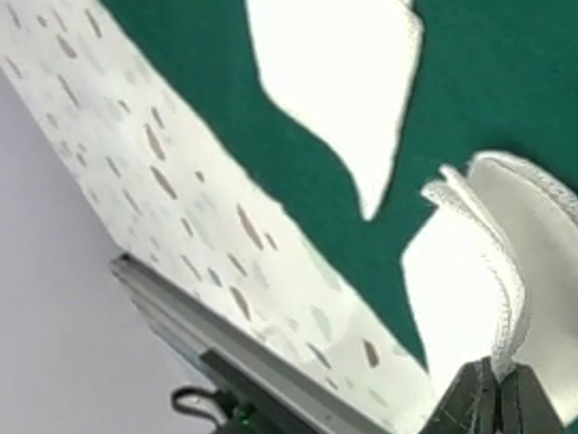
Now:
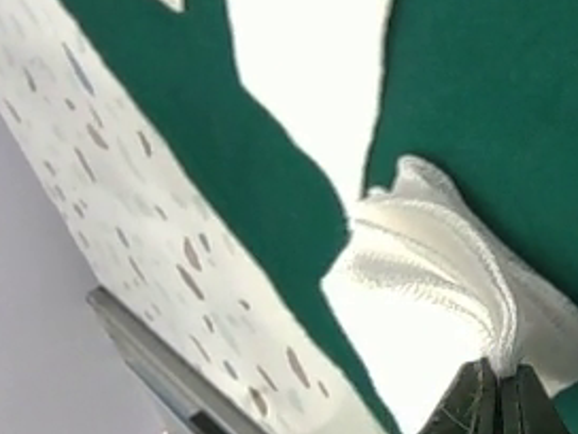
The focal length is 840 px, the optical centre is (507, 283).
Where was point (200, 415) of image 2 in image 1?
[211, 354]
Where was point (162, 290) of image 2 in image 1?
[151, 212]
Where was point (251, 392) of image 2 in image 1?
[235, 295]
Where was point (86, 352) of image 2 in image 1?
[111, 318]
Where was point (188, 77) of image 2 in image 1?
out of view
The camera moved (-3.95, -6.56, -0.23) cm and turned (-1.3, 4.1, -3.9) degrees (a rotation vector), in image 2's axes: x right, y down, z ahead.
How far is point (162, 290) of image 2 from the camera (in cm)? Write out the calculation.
Match in image 1: (151, 212)
Lens distortion: small
Corrected for the turn = (151, 212) rotated by (1.3, -4.1, 3.9) degrees = (83, 163)
Shift in y = 163 - 290 = -127 px
Pixels from centre = 163 - 283 = -120 px
Depth = (focal length * move down - pixels from centre * move ahead) / shift = (840 * (-6.56) - (-120) * (-0.23)) / (-127) = (-5510.4 - 27.6) / (-127) = -5538 / (-127) = 43.6 cm
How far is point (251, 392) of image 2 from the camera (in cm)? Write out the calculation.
Match in image 1: (235, 295)
Lens distortion: small
Corrected for the turn = (235, 295) rotated by (1.3, -4.1, 3.9) degrees = (167, 255)
Shift in y = 255 - 392 = -137 px
Pixels from centre = 255 - 283 = -28 px
Depth = (focal length * move down - pixels from centre * move ahead) / shift = (840 * (-6.56) - (-28) * (-0.23)) / (-137) = (-5510.4 - 6.44) / (-137) = -5516.84 / (-137) = 40.3 cm
